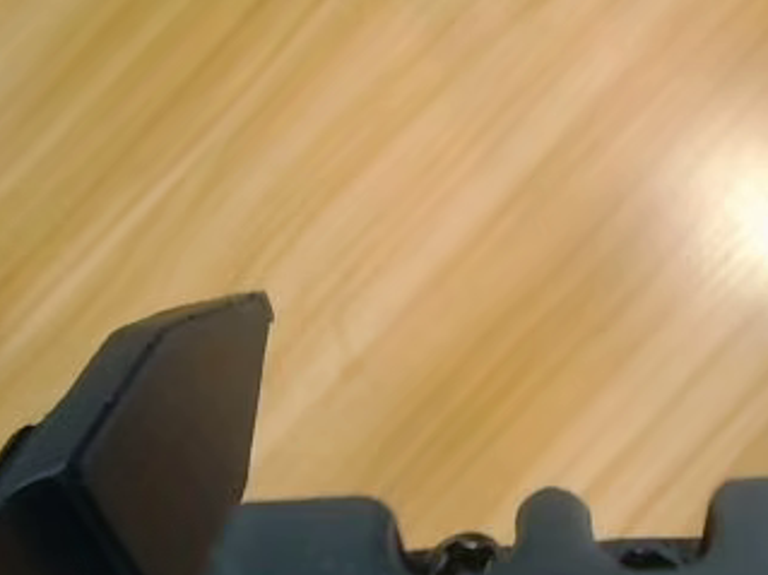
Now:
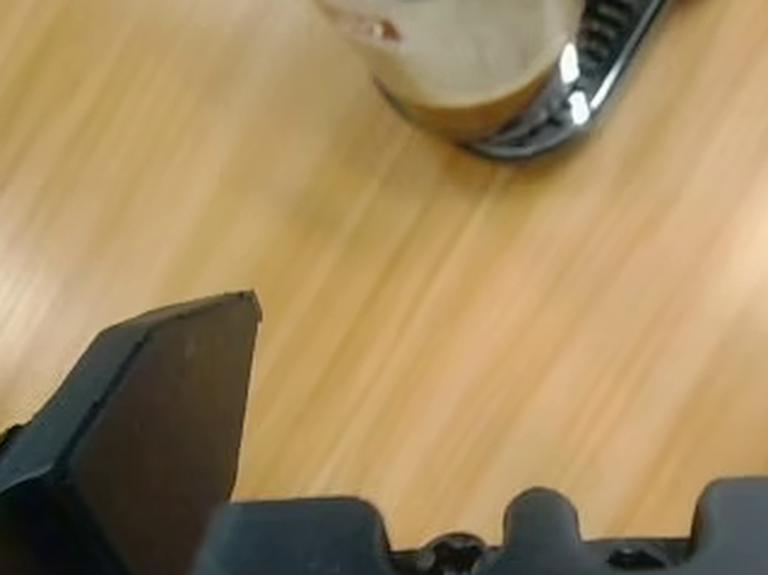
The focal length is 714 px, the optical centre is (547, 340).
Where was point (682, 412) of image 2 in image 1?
[525, 173]
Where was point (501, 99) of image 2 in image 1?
out of view
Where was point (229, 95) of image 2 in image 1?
out of view
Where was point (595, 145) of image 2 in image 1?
out of view
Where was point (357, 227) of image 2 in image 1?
out of view
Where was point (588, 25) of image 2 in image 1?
out of view
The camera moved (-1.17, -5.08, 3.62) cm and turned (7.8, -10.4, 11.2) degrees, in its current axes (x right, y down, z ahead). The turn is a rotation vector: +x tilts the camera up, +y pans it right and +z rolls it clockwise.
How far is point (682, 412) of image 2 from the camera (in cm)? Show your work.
Match in image 1: (525, 173)
Lens distortion: small
Corrected for the turn = (525, 173) rotated by (-7.8, 10.4, -11.2) degrees = (631, 266)
Disparity in y = 266 - 412 = -146 px
Pixels from centre = 266 - 340 = -74 px
Depth = (focal length * move down - pixels from centre * move ahead) / disparity = (714 * (-5.08) - (-74) * 3.62) / (-146) = (-3627.12 - (-267.88)) / (-146) = -3359.24 / (-146) = 23.0 cm
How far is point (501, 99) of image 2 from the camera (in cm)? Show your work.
Match in image 1: out of view, so can't triangulate
Depth by eye ≈ 20.1 cm
